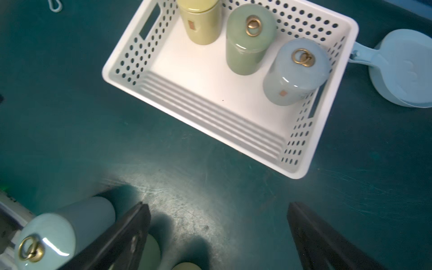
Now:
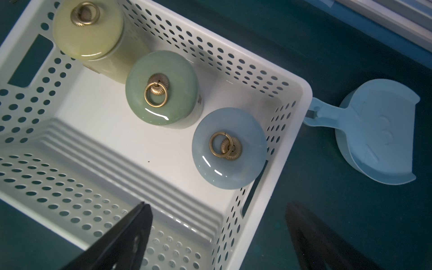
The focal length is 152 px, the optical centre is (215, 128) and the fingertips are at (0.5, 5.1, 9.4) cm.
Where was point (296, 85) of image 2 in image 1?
[345, 23]
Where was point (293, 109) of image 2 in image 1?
[343, 41]
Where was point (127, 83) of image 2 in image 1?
[228, 23]
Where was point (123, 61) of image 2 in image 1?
[208, 22]
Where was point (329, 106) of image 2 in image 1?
[365, 47]
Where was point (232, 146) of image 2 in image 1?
[308, 57]
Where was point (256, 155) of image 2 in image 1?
[324, 65]
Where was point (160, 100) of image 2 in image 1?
[255, 32]
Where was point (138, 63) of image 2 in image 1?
[236, 11]
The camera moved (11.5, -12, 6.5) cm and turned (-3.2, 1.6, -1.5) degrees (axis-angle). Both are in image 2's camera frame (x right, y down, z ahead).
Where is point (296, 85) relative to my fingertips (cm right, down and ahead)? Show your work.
Match in image 1: (345, 23)
Lens distortion: small, but non-square pixels can throw off triangulation
Depth by eye ≈ 17.5 cm
Right of the camera ≈ 9.3 cm
Down from the camera ≈ -4.7 cm
Offset = (right, down, depth) − fingertips = (9.3, -4.7, 17.5) − (0.5, 5.1, 9.4) = (8.8, -9.8, 8.1) cm
Would closing now pinch that exact spot? no
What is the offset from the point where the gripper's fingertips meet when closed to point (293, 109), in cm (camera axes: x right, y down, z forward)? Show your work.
Match in image 1: (343, 41)
Lens distortion: small, but non-square pixels can throw off triangulation
Depth by eye ≈ 18.1 cm
Right of the camera = (x − centre x) × depth ÷ focal length = (293 − 215) × 18.1 ÷ 152 = 9.3 cm
Down from the camera = (y − centre y) × depth ÷ focal length = (109 − 128) × 18.1 ÷ 152 = -2.3 cm
Offset = (right, down, depth) − fingertips = (9.3, -2.3, 18.1) − (0.5, 5.1, 9.4) = (8.8, -7.4, 8.7) cm
Would closing now pinch that exact spot? no
